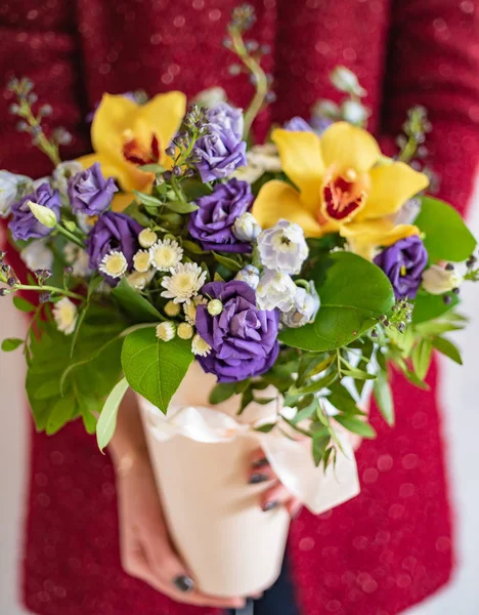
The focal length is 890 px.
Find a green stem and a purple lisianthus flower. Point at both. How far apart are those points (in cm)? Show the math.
Green stem: pixel (258, 80), depth ≈ 66.2 cm
Purple lisianthus flower: pixel (236, 333), depth ≈ 49.9 cm
Offset in the image plane ≈ 18.4 cm
Depth offset = 66.2 − 49.9 = 16.3 cm
Distance = √(offset in the image plane² + depth offset²) = √(18.4² + 16.3²) = 24.6 cm
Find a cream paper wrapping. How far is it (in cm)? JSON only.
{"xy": [224, 489], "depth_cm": 68.2}
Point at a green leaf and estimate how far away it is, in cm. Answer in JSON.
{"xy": [343, 302], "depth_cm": 54.0}
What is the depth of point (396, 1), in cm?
89.4
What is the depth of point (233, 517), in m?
0.704
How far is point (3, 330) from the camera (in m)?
0.805
